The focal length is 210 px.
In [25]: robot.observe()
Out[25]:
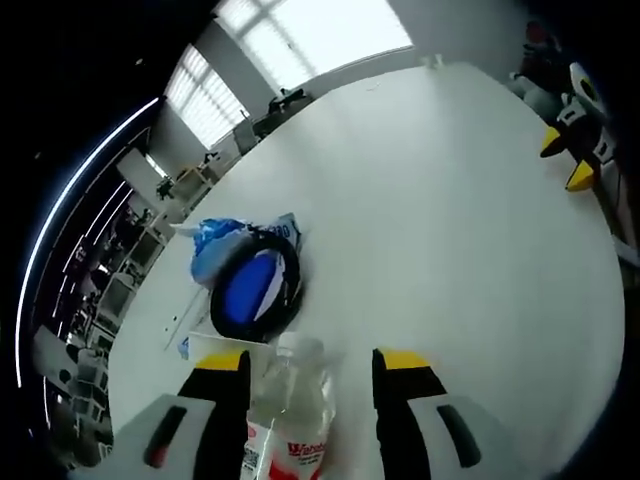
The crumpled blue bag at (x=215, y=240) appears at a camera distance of 271mm.
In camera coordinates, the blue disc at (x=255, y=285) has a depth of 241mm.
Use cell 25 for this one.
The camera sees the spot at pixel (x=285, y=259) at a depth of 233mm.
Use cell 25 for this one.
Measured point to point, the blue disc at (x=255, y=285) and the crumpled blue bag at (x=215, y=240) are 93mm apart.
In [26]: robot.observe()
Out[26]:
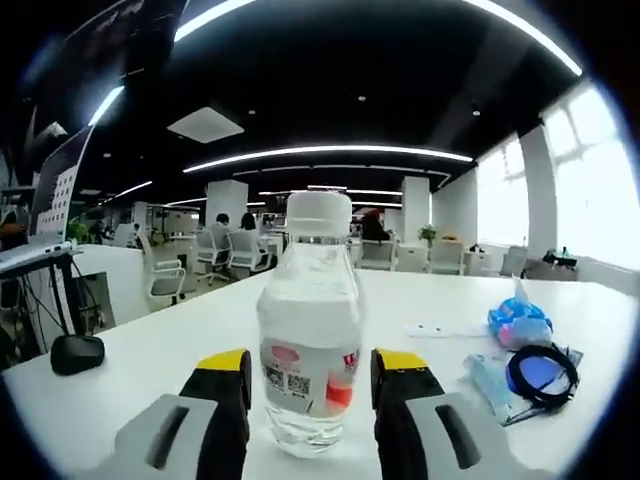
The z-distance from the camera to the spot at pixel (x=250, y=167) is 4868mm.
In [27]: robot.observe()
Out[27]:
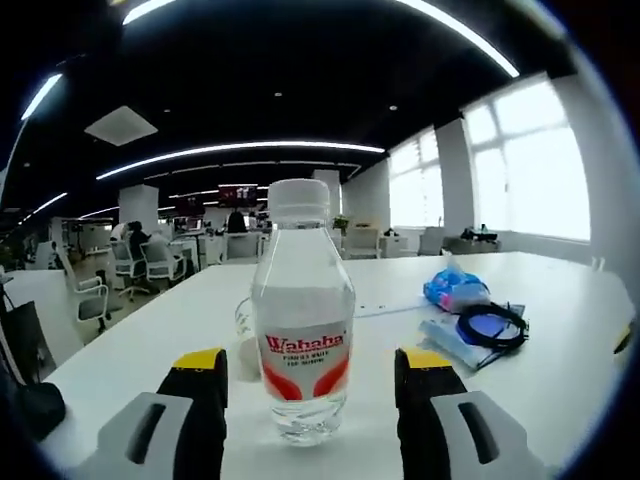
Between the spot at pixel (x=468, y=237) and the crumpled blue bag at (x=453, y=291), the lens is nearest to the crumpled blue bag at (x=453, y=291).
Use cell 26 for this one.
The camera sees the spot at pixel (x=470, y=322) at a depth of 327mm.
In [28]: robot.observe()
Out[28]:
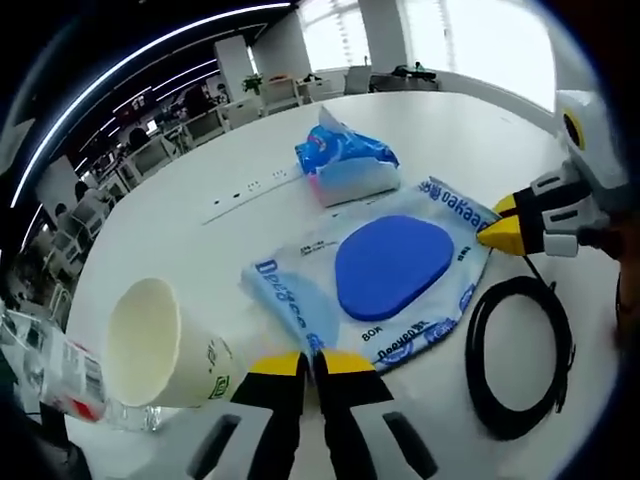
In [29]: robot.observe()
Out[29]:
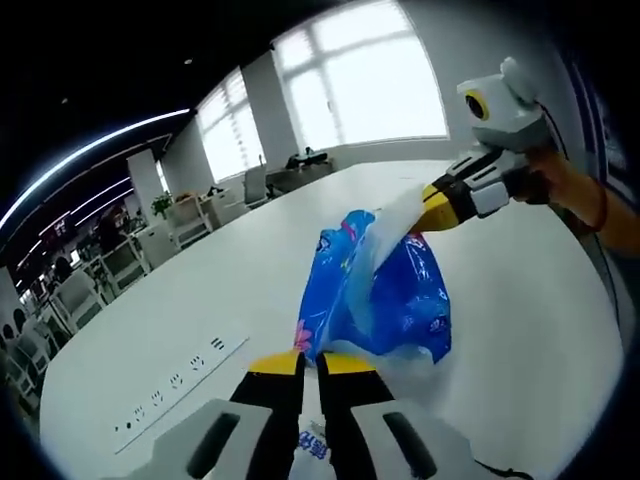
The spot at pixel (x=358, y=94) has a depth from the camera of 1652mm.
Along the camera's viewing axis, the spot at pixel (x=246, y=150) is 3175mm out.
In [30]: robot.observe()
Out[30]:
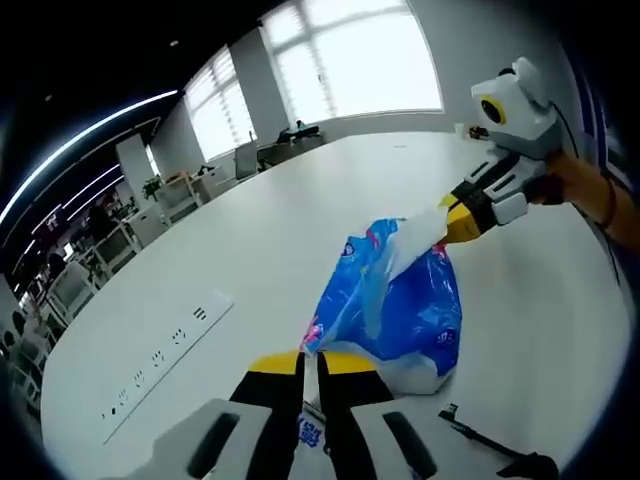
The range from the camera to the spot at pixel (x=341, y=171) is 612mm.
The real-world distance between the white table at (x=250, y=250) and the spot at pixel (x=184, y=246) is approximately 251mm.
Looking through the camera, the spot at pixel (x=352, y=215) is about 355mm away.
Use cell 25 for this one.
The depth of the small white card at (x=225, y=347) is 129mm.
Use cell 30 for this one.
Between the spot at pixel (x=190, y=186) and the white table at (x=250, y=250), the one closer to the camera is the white table at (x=250, y=250).
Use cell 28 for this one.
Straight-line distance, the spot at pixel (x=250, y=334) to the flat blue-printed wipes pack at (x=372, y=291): 100mm.
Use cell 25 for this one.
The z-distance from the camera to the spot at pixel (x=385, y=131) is 364mm.
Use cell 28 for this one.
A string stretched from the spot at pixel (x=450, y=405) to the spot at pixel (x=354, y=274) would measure 123mm.
